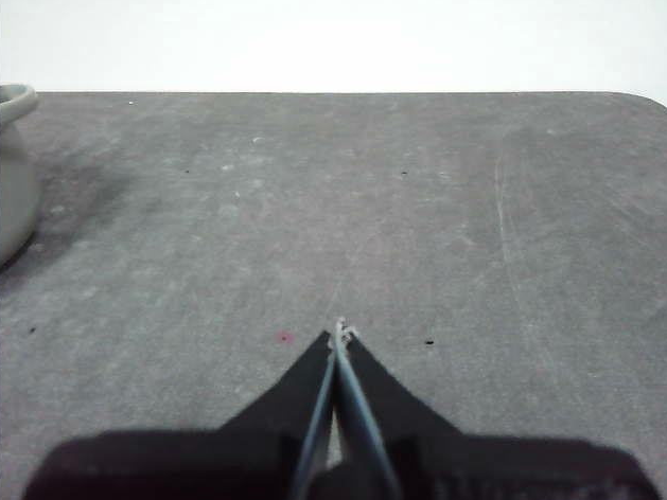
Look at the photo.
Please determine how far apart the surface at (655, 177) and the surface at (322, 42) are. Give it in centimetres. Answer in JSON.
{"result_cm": 46.0}
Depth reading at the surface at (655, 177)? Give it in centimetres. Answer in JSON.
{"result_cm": 47.2}
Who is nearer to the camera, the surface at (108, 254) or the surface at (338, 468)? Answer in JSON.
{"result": "surface at (338, 468)"}
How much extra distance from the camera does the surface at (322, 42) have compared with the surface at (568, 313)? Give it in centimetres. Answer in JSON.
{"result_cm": 38.1}
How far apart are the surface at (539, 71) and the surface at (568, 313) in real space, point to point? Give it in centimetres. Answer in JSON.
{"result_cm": 51.4}
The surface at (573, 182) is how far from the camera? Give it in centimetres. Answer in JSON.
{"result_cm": 46.3}
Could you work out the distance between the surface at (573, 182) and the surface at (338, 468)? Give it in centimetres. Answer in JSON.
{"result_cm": 44.9}
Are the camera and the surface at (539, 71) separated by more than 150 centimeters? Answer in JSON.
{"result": false}
